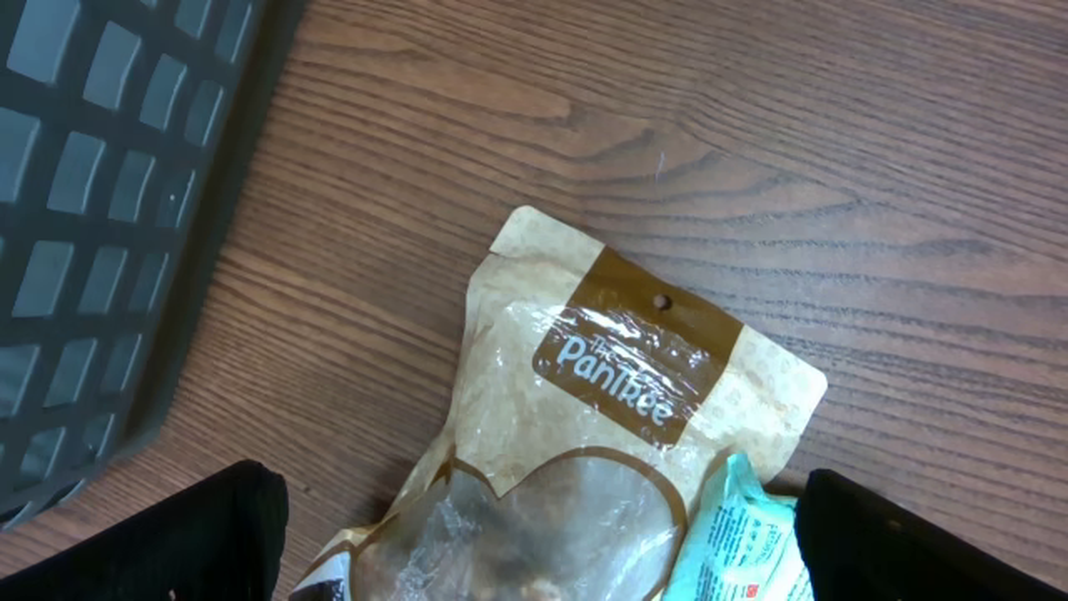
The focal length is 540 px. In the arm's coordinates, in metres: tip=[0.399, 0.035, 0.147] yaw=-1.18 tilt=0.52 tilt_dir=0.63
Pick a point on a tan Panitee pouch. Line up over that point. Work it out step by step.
Tan Panitee pouch: at (621, 384)
Going straight down, the gripper lands at: (574, 398)
Gap right in the image ≈ 0.019 m
Gap up in the image ≈ 0.005 m
Image right, in the arm's axes = (cos(yaw), sin(yaw)) = (cos(-1.18), sin(-1.18)) = (0.381, -0.925)
Image up, in the arm's axes = (-sin(yaw), cos(yaw)) = (0.925, 0.381)
Move = gap right × image right + gap up × image up = 0.019 × (0.381, -0.925) + 0.005 × (0.925, 0.381) = (0.012, -0.016) m
New position = tip + move = (0.399, 0.035) + (0.012, -0.016) = (0.411, 0.019) m
Length of the move = √(0.012² + (-0.016)²) = 0.02000 m
Already lined up (within 0.02 m)? 0.02000 ≥ 0.02, so no
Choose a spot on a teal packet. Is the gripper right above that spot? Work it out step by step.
Teal packet: at (740, 561)
Going straight down, the gripper lands at: (574, 398)
Gap right in the image ≈ 0.064 m
Gap up in the image ≈ -0.060 m
Image right, in the arm's axes = (cos(yaw), sin(yaw)) = (cos(-1.18), sin(-1.18)) = (0.381, -0.925)
Image up, in the arm's axes = (-sin(yaw), cos(yaw)) = (0.925, 0.381)
Move = gap right × image right + gap up × image up = 0.064 × (0.381, -0.925) + (-0.060) × (0.925, 0.381) = (-0.031, -0.082) m
New position = tip + move = (0.399, 0.035) + (-0.031, -0.082) = (0.368, -0.047) m
Length of the move = √((-0.031)² + (-0.082)²) = 0.088 m
Lined up (within 0.02 m)? 0.088 ≥ 0.02, so no
